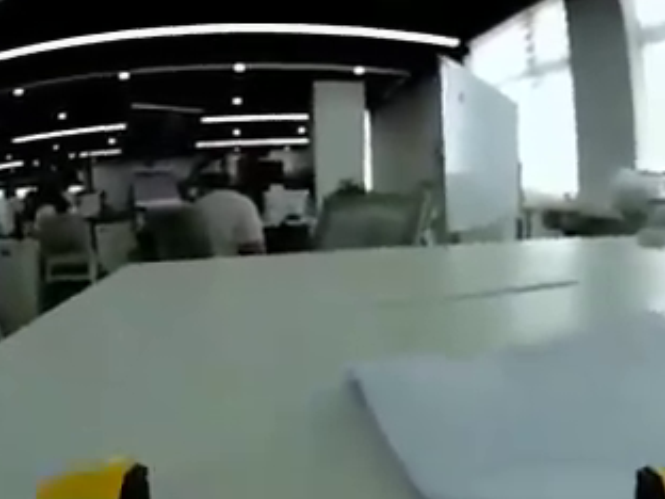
**Question:** Depth reading at the table at (216,389) in metres? Use a full sentence.
**Answer:** Along the camera's viewing axis, the table at (216,389) is 0.29 m out.

**Question:** Pick the farther one: the spot at pixel (580,22) or the spot at pixel (651,220). Use a full sentence.
**Answer:** Measured from the camera, the farther of the spot at pixel (580,22) and the spot at pixel (651,220) is the spot at pixel (580,22).

**Question:** Which lies at the greater depth: the spot at pixel (523,256) or the spot at pixel (487,218)? Use a full sentence.
**Answer:** Of the two, the spot at pixel (523,256) and the spot at pixel (487,218), the farther is the spot at pixel (487,218).

**Question:** Guess how far the spot at pixel (395,378) is from the lens. I need it in metres. Use a full sentence.
**Answer:** Measured from the camera, the spot at pixel (395,378) is 0.29 m away.

**Question:** what is distance of the spot at pixel (555,101) to the camera
I need it in metres. Use a full sentence.
**Answer:** The spot at pixel (555,101) appears at a camera distance of 3.28 m.

**Question:** From where this photo was taken, how far away is the spot at pixel (254,314) in metres? Use a full sentence.
**Answer:** The camera is separated from the spot at pixel (254,314) by 0.50 m.

**Question:** How far apart, point to point, are the table at (216,389) and the spot at pixel (254,314) in metres? Use a full sentence.
**Answer:** The distance separating the table at (216,389) and the spot at pixel (254,314) is roughly 0.21 m.

